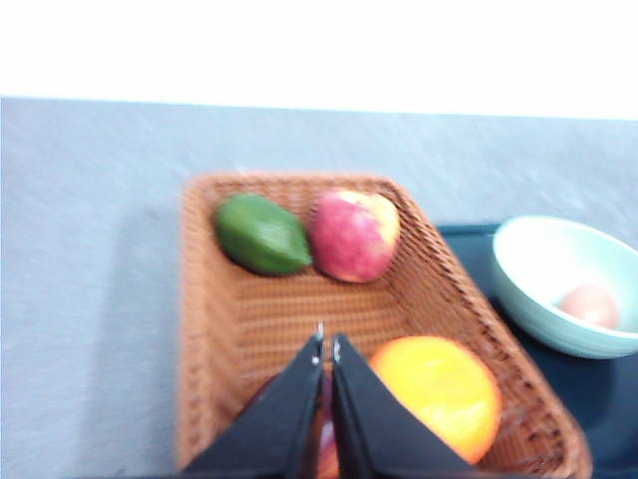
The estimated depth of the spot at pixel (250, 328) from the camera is 33 cm.
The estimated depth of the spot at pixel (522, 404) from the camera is 26 cm.
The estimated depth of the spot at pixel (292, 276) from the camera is 38 cm.
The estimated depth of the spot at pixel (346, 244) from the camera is 34 cm.
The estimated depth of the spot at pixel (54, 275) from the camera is 36 cm.
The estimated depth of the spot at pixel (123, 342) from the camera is 32 cm.
